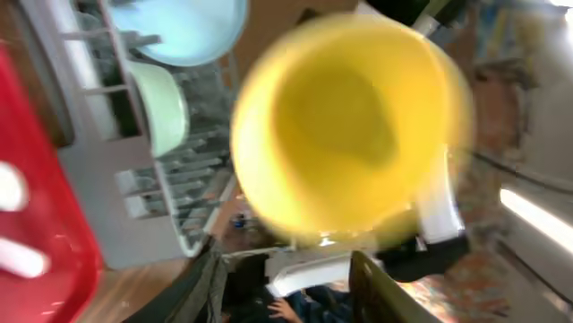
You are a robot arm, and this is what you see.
The red tray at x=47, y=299 sits 26.8 cm from the camera.
The sideways and vertical offset from the gripper's axis to the red tray is 22.3 cm to the left and 16.0 cm down.
